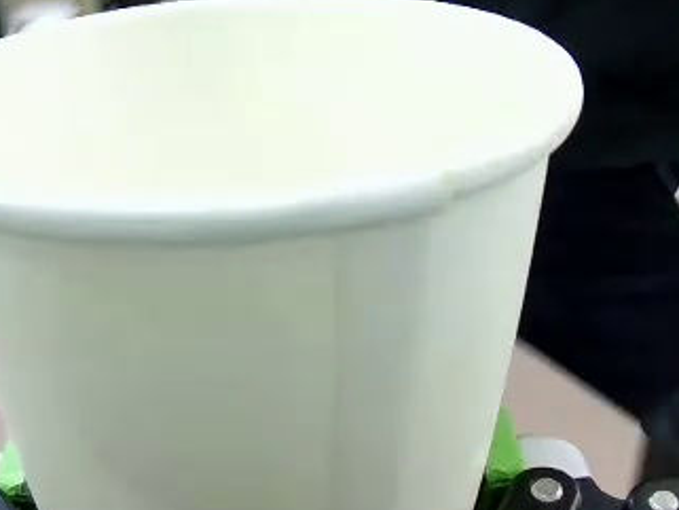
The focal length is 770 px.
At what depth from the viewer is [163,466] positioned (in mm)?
77

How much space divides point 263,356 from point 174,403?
0.010 metres

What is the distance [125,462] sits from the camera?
0.255ft

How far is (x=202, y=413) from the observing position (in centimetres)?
7.2

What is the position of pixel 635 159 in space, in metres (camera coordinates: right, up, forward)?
(0.190, 0.057, 0.465)

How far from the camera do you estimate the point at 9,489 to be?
10.3cm

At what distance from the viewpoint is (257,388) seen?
0.071 m

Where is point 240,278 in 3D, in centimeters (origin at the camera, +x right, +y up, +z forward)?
(-0.8, -0.2, 6.4)

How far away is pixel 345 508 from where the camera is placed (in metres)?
0.084

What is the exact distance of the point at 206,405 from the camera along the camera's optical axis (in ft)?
0.235

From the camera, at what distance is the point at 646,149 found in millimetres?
462

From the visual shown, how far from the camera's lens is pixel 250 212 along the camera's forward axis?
60 millimetres

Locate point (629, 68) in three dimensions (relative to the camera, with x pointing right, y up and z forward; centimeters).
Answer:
(18.0, 10.9, 44.1)

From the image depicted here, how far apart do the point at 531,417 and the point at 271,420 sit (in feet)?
1.118

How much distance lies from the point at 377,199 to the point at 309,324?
0.51 inches
